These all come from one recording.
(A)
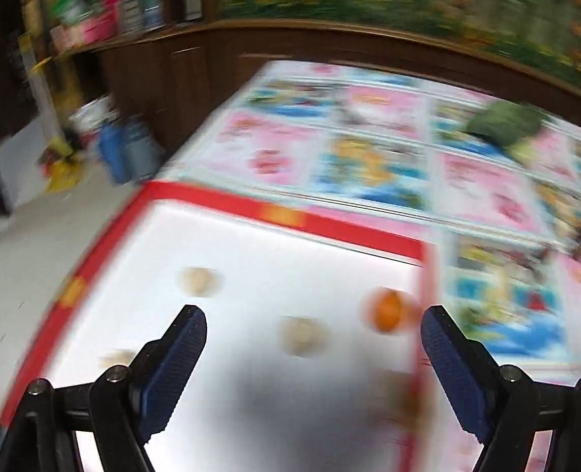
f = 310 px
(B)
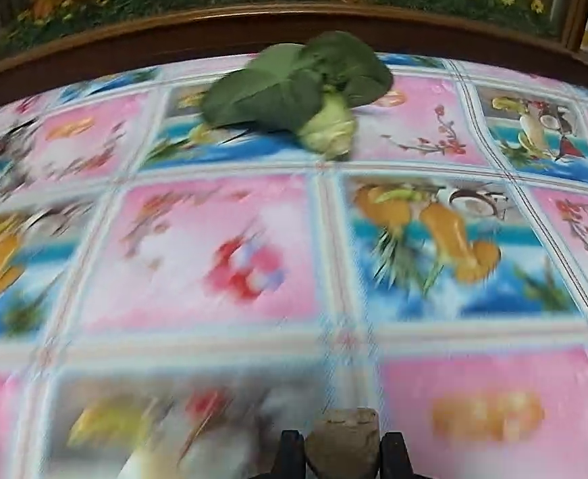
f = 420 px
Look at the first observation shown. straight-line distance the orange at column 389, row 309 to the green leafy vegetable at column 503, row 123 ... 34 cm.
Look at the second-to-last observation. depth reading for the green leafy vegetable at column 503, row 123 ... 34 cm.
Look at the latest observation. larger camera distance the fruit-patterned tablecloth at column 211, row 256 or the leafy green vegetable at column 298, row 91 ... The leafy green vegetable.
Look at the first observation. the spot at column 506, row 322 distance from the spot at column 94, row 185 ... 182 cm.
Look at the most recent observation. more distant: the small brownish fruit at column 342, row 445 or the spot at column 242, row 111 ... The spot at column 242, row 111.
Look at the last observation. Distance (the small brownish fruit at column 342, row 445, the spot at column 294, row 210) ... 15 cm.
